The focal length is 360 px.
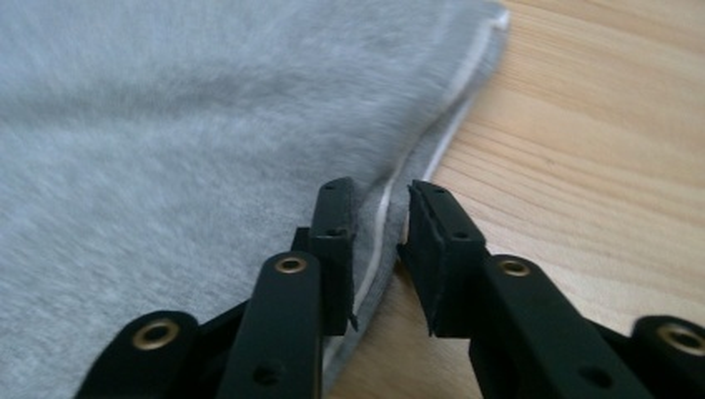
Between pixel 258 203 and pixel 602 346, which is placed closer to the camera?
pixel 602 346

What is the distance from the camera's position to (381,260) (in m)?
0.09

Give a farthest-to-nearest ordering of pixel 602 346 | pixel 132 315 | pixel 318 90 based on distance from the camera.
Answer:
pixel 318 90
pixel 132 315
pixel 602 346

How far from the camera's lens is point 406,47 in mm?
132

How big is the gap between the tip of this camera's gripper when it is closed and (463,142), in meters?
0.04

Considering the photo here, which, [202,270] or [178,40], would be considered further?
[178,40]

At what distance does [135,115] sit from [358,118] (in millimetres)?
74

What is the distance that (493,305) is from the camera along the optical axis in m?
0.07

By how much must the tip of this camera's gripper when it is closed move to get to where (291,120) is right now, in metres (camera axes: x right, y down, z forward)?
(-0.028, -0.031, 0.002)

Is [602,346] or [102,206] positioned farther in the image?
[102,206]

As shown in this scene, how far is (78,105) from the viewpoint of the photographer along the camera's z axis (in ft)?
0.40

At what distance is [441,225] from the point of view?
0.249 feet

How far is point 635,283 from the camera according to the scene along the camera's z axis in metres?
0.11

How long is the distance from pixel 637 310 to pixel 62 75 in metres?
0.21

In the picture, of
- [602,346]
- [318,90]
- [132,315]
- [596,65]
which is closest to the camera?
[602,346]

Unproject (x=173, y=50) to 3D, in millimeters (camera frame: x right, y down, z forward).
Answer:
(-67, -56, 135)

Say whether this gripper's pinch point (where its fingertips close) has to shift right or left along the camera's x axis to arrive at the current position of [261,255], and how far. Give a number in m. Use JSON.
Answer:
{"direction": "left", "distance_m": 0.032}

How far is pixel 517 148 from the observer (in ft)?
0.43

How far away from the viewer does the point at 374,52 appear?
13.2 cm

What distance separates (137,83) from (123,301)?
0.251 ft

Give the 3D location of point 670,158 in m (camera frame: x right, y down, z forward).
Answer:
(0.114, -0.014, 0.128)

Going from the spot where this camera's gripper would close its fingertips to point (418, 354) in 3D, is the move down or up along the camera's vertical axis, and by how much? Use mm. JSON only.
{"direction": "down", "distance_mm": 37}

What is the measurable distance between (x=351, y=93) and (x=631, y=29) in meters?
0.13

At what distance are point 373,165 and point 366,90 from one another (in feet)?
0.10

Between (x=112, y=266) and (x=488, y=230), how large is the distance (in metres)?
0.11

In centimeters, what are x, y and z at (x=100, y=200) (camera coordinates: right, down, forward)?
(-7.1, 0.0, 10.2)

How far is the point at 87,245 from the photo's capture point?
0.317ft
